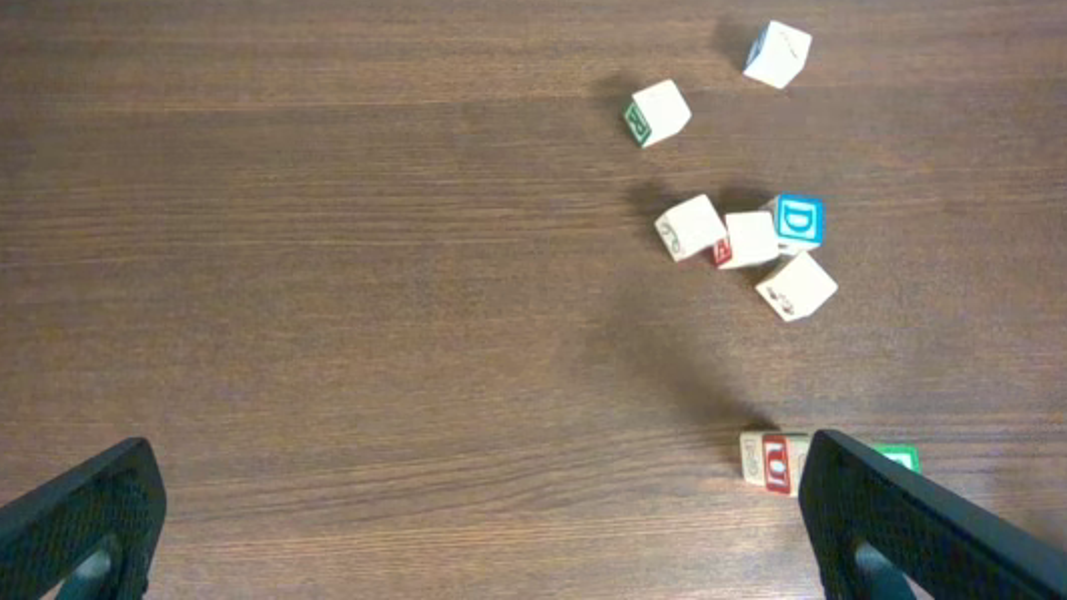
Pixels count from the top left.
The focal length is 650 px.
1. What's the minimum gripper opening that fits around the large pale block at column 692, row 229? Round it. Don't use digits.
four centimetres
